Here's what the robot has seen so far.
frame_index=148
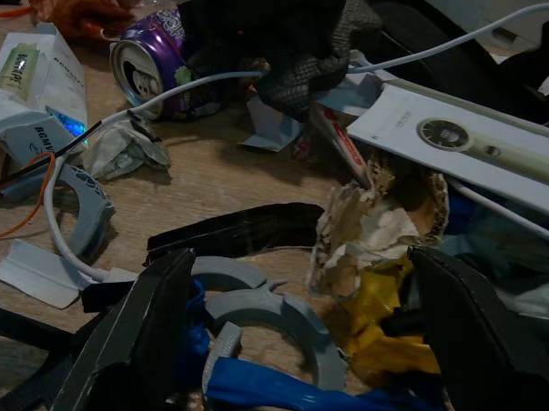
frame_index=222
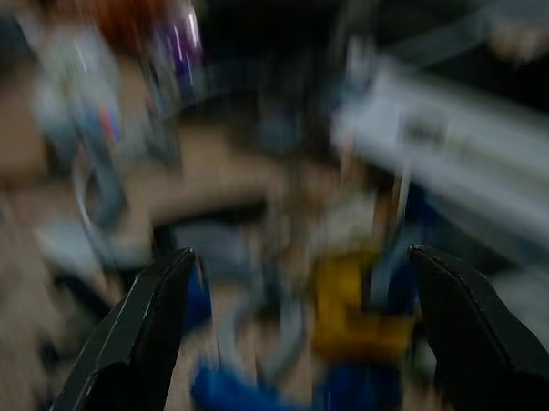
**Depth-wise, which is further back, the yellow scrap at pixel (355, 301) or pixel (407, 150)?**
I'd go with pixel (407, 150).

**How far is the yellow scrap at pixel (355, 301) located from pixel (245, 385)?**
I get 59 mm.

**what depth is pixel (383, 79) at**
Maybe 232 mm.

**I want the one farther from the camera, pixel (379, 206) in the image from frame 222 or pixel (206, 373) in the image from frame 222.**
Farther: pixel (379, 206) in the image from frame 222

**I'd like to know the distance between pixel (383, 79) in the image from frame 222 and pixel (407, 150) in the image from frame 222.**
My estimate is 62 mm.

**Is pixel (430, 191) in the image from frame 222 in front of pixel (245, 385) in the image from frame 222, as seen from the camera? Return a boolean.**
false

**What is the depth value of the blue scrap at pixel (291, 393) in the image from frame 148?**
The camera is 142 mm from the blue scrap at pixel (291, 393) in the image from frame 148.

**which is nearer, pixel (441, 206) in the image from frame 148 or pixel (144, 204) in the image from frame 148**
Pixel (441, 206) in the image from frame 148 is nearer.

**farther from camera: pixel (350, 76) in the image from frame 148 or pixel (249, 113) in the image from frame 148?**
Pixel (249, 113) in the image from frame 148 is the farther one.

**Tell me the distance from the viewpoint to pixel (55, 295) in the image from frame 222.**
It's 168 mm away.

